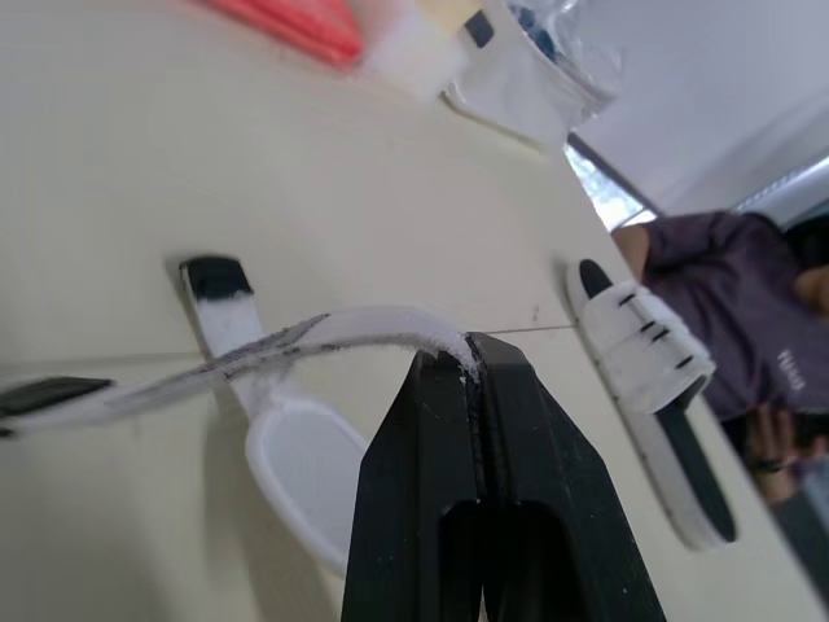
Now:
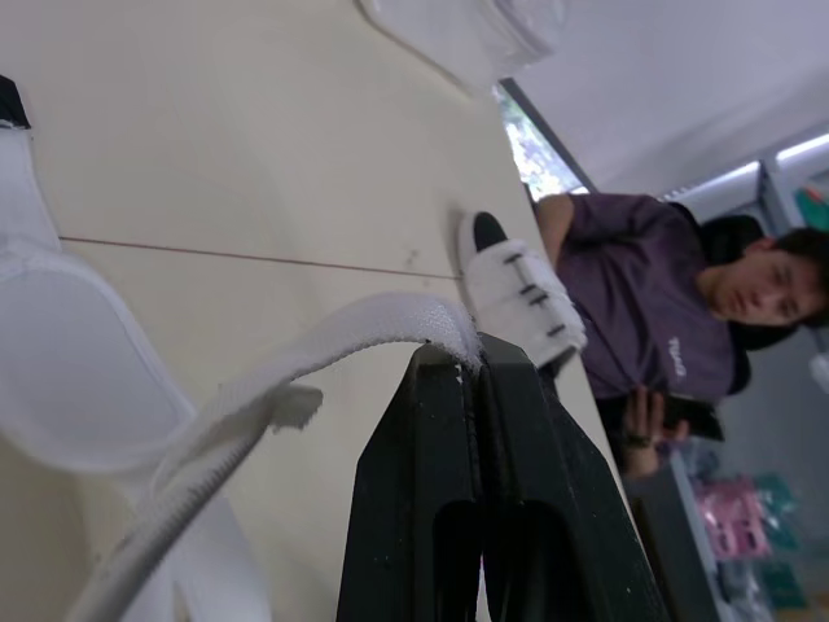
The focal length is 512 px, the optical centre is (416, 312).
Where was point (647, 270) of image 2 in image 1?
[738, 285]
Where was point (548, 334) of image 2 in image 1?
[677, 367]
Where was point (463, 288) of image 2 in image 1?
[582, 334]
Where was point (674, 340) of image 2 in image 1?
[784, 352]
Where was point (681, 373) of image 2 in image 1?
[798, 387]
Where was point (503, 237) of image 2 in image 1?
[608, 280]
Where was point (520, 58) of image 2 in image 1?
[587, 111]
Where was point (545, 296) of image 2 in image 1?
[666, 330]
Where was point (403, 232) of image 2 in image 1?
[521, 291]
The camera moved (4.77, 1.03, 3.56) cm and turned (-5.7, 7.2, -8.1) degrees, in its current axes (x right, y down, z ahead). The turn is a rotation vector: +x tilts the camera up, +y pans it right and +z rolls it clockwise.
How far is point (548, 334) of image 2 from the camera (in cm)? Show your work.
Match in image 1: (677, 367)
Lens distortion: small
Corrected for the turn = (677, 367) rotated by (5.7, -7.2, 8.1) degrees = (593, 344)
Shift in x = 593 - 548 = 45 px
Pixels from centre = 593 - 416 = 177 px
Depth = (focal length × move right - pixels from centre × move ahead) / shift = (512 × 4.77 - 177 × 3.56) / 45 = (2442.24 - 630.12) / 45 = 1812.12 / 45 = 40.3 cm
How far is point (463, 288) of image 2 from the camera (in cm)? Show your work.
Match in image 1: (582, 334)
Lens distortion: small
Corrected for the turn = (582, 334) rotated by (5.7, -7.2, 8.1) degrees = (512, 301)
Shift in x = 512 - 463 = 49 px
Pixels from centre = 512 - 416 = 96 px
Depth = (focal length × move right - pixels from centre × move ahead) / shift = (512 × 4.77 - 96 × 3.56) / 49 = (2442.24 - 341.76) / 49 = 2100.48 / 49 = 42.9 cm
